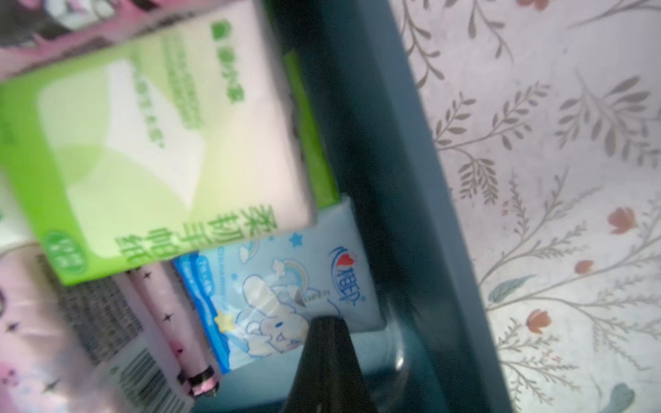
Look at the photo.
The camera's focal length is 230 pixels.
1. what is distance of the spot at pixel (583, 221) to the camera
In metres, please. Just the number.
0.107
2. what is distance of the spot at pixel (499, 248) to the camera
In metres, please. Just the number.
0.111
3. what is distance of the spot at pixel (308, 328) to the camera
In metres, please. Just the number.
0.090
